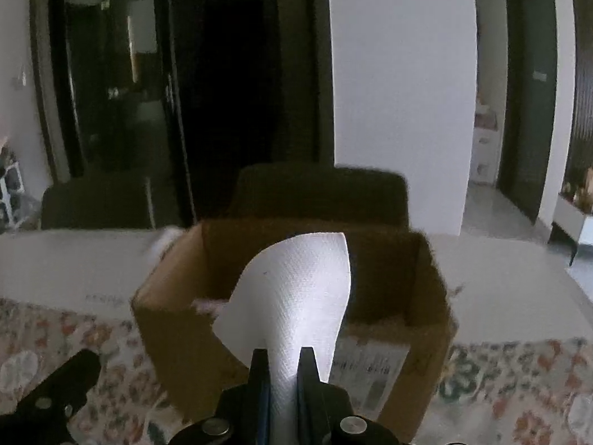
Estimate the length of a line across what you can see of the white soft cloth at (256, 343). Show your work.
Real span: about 4.8 cm
Opposite edges: (215, 333), (331, 363)
Apparent span = sqrt((331 - 215)^2 + (363 - 333)^2) = 120 px
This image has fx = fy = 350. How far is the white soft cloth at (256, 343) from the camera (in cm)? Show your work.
Depth = focal length * real span / apparent span = 350 * 4.8 / 120 = 14.0 cm
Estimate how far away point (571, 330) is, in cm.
36.6
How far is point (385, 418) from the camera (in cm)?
25.0
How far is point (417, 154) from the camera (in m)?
1.305
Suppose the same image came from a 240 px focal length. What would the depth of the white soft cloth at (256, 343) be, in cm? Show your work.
Depth = focal length * real span / apparent span = 240 * 4.8 / 120 = 9.6 cm
